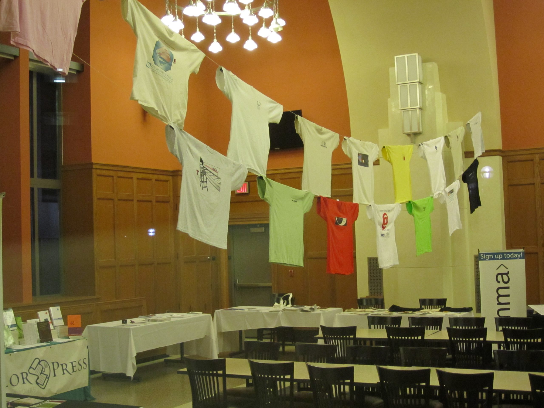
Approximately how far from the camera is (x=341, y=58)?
1095 centimetres

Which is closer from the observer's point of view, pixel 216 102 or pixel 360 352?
pixel 360 352

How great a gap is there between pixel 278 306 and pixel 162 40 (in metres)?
5.52

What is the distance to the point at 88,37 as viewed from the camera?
391 inches

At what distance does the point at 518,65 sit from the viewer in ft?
33.0

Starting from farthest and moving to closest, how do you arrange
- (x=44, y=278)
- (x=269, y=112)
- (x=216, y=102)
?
(x=216, y=102) > (x=44, y=278) > (x=269, y=112)

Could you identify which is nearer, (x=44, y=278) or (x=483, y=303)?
(x=483, y=303)

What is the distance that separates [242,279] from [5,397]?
901 cm

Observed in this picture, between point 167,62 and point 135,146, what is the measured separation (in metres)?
6.34

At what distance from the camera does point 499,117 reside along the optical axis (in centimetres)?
1003

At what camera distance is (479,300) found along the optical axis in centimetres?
988

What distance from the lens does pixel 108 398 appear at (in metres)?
7.12

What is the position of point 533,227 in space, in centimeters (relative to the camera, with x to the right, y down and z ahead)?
(443, 40, 985)

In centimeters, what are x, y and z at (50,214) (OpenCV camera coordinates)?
(-382, 18, 1004)

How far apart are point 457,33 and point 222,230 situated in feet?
21.1

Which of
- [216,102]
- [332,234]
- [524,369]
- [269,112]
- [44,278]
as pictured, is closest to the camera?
[524,369]

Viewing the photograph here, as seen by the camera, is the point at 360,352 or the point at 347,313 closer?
the point at 360,352

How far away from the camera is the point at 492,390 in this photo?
12.8 feet

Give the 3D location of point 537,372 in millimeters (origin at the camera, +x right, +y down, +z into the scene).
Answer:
(2215, 1405, 4867)

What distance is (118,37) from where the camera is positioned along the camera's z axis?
34.4 ft

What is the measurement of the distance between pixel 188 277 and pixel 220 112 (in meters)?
3.58

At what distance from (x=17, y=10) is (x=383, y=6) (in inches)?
291

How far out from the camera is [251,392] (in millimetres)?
5090
